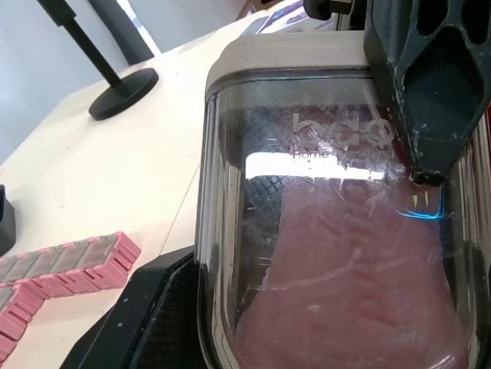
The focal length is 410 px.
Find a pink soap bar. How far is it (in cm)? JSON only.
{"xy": [352, 336], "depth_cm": 7.8}
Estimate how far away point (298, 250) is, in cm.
8.1
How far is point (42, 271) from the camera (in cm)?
26.6
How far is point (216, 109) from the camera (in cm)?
8.9
